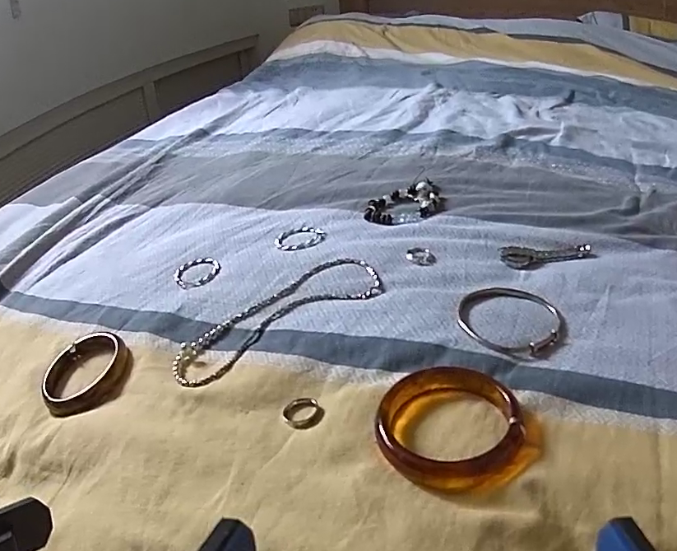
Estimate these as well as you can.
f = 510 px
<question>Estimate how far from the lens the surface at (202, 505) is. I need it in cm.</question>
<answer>21.8 cm</answer>
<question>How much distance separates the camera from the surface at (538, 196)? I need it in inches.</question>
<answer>18.7 in</answer>
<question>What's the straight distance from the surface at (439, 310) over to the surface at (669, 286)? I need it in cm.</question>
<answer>18.4 cm</answer>
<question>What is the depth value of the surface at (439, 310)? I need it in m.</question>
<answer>0.329 m</answer>
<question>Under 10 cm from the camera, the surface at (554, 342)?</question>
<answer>No</answer>
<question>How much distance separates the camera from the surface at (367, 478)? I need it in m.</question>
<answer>0.220 m</answer>
